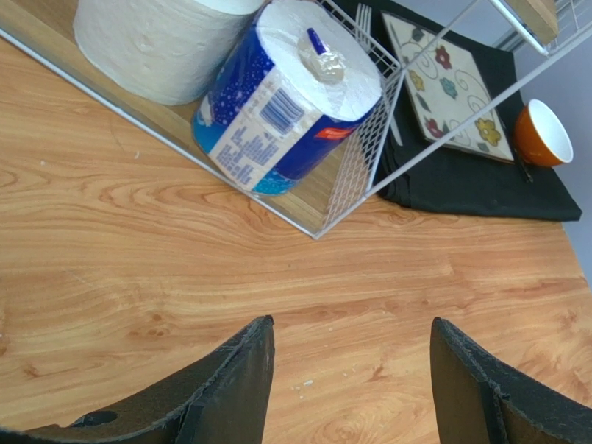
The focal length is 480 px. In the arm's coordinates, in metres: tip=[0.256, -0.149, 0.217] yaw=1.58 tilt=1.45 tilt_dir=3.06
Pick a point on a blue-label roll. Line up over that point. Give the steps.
Blue-label roll: pixel (296, 90)
Spot straight below the gripper: (148, 440)
Offset right in the picture ≈ 0.011 m
Offset up in the picture ≈ 0.199 m
Picture right, in the arm's axes = (cos(yaw), sin(yaw)) = (cos(1.58), sin(1.58)) = (-0.009, 1.000)
Picture up, in the arm's axes = (-sin(yaw), cos(yaw)) = (-1.000, -0.009)
Move = offset right × picture right + offset up × picture up = 0.011 × (-0.009, 1.000) + 0.199 × (-1.000, -0.009) = (-0.199, 0.009) m
Target = tip + move = (0.256, -0.149) + (-0.199, 0.009) = (0.057, -0.140) m
Distance to move = √((-0.199)² + 0.009²) = 0.199 m
Lined up already (within 0.02 m)? 0.199 ≥ 0.02, so no
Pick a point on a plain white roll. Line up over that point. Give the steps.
Plain white roll: pixel (156, 43)
Spot straight below the gripper: (148, 440)
Offset right in the picture ≈ -0.073 m
Offset up in the picture ≈ 0.239 m
Picture right, in the arm's axes = (cos(yaw), sin(yaw)) = (cos(1.58), sin(1.58)) = (-0.009, 1.000)
Picture up, in the arm's axes = (-sin(yaw), cos(yaw)) = (-1.000, -0.009)
Move = offset right × picture right + offset up × picture up = -0.073 × (-0.009, 1.000) + 0.239 × (-1.000, -0.009) = (-0.238, -0.075) m
Target = tip + move = (0.256, -0.149) + (-0.238, -0.075) = (0.018, -0.224) m
Distance to move = √((-0.238)² + (-0.075)²) = 0.250 m
Lined up already (within 0.02 m)? 0.250 ≥ 0.02, so no
